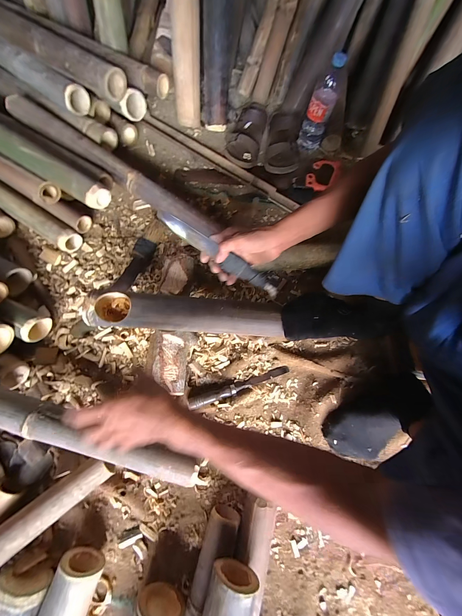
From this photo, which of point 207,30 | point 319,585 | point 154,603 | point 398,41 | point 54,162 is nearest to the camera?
point 154,603

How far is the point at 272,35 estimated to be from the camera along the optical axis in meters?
0.720

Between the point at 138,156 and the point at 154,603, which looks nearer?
the point at 154,603

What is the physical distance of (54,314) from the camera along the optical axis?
58.2 cm

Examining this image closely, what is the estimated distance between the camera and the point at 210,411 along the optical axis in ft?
1.756

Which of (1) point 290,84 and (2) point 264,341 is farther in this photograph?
(1) point 290,84

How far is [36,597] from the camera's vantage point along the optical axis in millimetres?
385

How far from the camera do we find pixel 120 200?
2.276ft

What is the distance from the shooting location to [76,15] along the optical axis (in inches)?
27.73

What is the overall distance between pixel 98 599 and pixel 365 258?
732mm

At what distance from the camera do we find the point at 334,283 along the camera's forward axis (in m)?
0.381

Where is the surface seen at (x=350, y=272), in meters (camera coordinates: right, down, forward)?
(0.178, -0.053, 0.357)

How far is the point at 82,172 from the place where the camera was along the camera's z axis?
55.6 centimetres

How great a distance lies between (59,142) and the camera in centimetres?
61.2

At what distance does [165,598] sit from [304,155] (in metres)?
1.099

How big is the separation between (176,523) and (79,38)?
1.155 metres

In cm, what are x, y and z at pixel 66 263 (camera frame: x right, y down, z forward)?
(-43.2, -11.6, 62.9)

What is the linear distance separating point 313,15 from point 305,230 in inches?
28.10

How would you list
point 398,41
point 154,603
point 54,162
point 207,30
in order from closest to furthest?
point 154,603
point 54,162
point 207,30
point 398,41

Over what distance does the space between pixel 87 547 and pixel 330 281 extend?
651 millimetres

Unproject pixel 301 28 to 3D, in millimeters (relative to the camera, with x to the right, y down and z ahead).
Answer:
(200, -789, 676)

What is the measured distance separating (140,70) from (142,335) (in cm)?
67.3

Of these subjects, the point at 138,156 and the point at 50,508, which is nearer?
the point at 50,508
